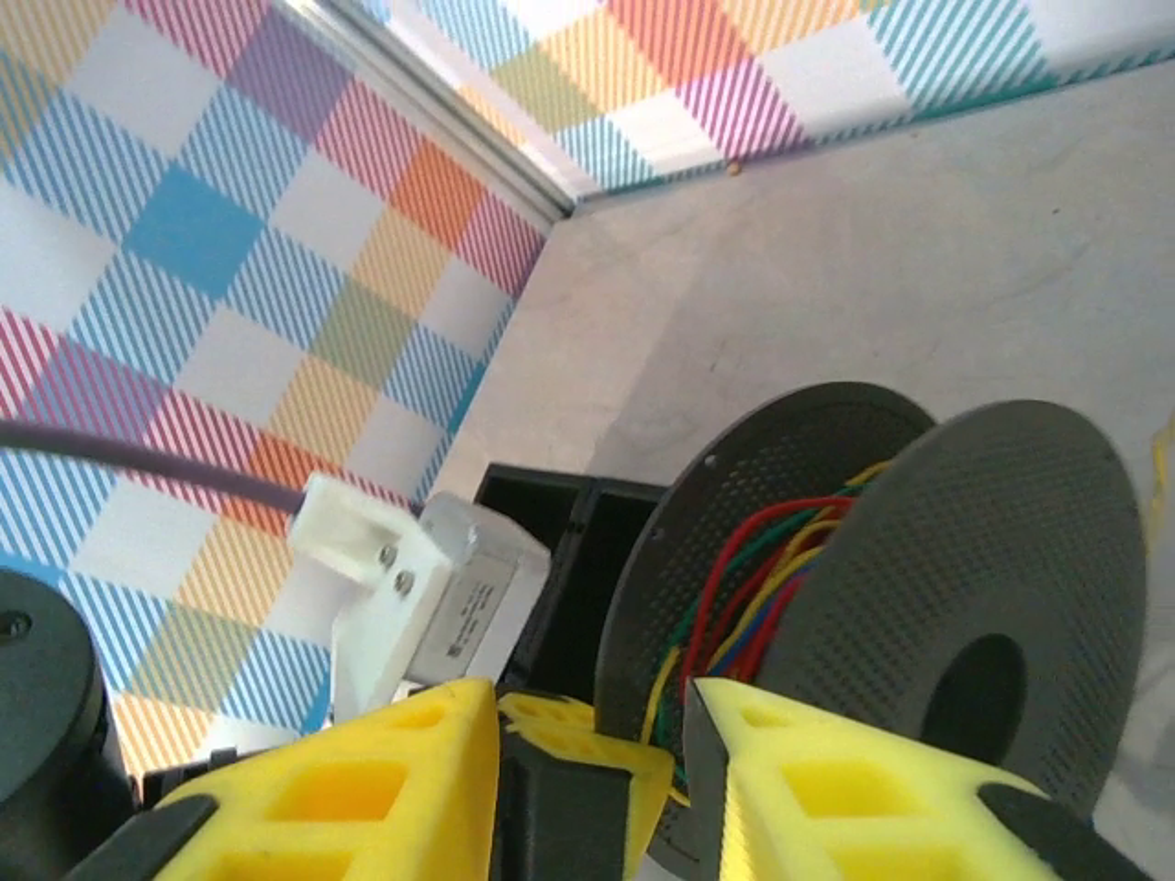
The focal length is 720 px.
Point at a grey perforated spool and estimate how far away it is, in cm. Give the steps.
Location: (805, 441)
Opposite edges: (597, 670), (868, 385)
Span in the image = sqrt((868 - 597)^2 + (670 - 385)^2) = 393 px
Real span ≈ 13.5 cm
Depth = focal length * real span / span in the image = 720 * 13.5 / 393 = 24.7 cm
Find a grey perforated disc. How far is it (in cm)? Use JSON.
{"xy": [994, 551], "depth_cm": 20.5}
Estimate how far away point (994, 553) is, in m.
0.205
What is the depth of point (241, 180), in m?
0.652
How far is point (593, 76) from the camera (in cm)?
63.0
